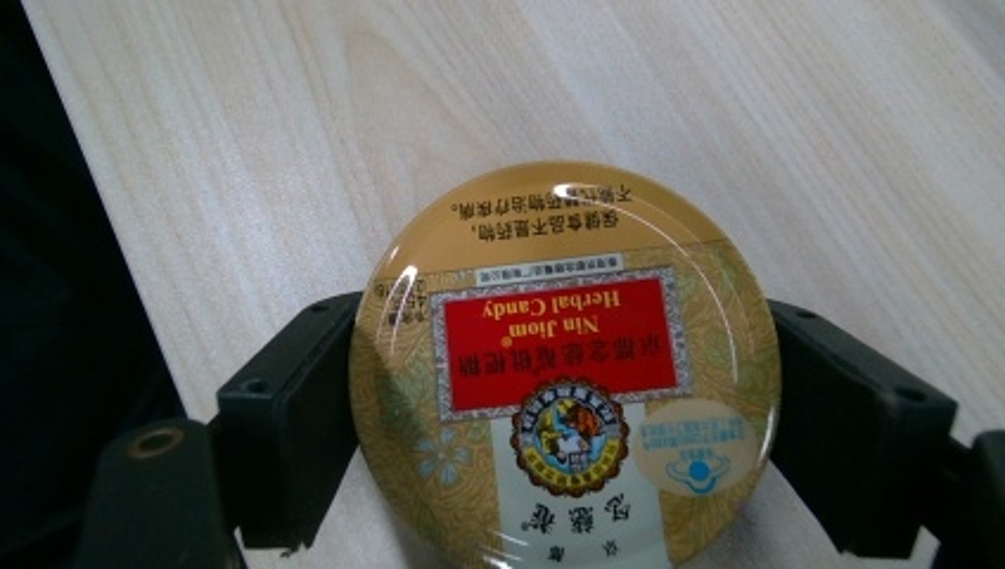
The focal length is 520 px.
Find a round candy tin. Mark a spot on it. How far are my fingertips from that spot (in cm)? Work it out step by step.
Where the fingertips would meet: pixel (542, 314), depth ≈ 11.2 cm
Round candy tin: pixel (567, 385), depth ≈ 7.3 cm
Forward = object depth - fingertip depth = 7.3 - 11.2 = -3.9 cm
Right of the fingertips ≈ 0.1 cm
Down from the fingertips ≈ 0.8 cm
Total distance = sqrt(forward^2 + right^2 + down^2) = sqrt((-3.9)^2 + 0.1^2 + 0.8^2) = 4.0 cm
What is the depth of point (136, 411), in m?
0.196
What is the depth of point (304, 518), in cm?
6.9
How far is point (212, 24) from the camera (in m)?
0.123
